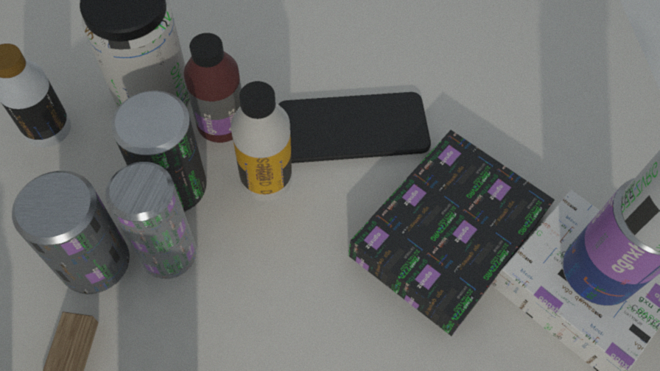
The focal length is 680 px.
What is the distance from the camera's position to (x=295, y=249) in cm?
65.4

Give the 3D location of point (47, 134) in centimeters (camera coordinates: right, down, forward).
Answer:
(-28.5, -5.2, 68.3)

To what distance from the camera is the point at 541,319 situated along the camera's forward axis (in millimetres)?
616

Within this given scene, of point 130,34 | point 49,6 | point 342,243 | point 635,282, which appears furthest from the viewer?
point 49,6

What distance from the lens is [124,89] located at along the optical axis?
2.155 ft

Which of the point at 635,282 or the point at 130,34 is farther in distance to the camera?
the point at 130,34

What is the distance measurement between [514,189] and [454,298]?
12.9cm

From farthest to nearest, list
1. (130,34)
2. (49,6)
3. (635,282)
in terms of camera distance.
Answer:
(49,6) → (130,34) → (635,282)

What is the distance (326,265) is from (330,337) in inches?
2.76

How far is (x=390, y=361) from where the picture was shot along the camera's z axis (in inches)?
23.84

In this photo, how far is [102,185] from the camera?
0.681 meters

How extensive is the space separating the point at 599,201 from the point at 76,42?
59.6cm

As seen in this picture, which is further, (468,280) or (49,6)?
(49,6)

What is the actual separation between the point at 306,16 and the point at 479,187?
0.302m

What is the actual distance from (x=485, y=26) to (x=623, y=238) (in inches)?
14.77

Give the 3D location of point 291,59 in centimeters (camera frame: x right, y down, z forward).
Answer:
(-4.4, -14.3, 76.5)

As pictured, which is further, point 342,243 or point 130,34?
point 342,243

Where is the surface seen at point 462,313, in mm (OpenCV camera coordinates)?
(115, 112, 588)

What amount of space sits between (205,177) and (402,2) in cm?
32.8

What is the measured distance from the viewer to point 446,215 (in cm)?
63.4

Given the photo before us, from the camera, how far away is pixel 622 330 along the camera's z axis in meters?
0.583

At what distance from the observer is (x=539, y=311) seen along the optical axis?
1.995 feet

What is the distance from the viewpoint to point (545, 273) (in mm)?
606
